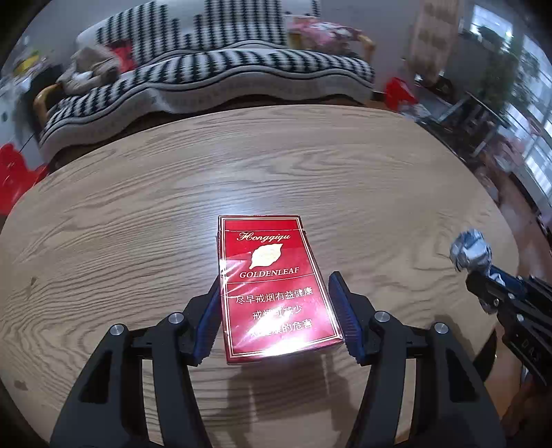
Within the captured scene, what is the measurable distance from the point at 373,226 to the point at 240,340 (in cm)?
19.4

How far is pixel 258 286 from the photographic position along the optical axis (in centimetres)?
10.4

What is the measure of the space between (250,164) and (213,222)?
0.102m

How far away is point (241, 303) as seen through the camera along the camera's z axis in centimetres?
9.6

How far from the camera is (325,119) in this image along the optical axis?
0.372m

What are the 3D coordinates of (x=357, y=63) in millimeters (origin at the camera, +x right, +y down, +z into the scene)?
(396, -790, 768)

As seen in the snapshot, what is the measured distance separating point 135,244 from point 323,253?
0.640 feet

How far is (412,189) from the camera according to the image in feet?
0.890

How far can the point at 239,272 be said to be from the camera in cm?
10.8

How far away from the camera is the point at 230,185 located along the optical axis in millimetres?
245

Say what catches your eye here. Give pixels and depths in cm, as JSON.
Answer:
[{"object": "red cardboard cigarette pack", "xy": [276, 292], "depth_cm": 10.3}, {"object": "oval light-wood table", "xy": [138, 192], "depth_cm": 23.2}]

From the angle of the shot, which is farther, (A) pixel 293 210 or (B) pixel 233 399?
(A) pixel 293 210

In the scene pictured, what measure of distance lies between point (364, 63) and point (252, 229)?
3.773 feet

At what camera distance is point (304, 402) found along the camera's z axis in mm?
119

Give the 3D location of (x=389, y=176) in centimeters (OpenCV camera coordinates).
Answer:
(17.0, -7.2, 28.3)

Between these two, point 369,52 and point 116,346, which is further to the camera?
point 369,52

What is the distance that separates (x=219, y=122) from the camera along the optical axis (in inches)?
13.44

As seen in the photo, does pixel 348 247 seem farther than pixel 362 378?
Yes
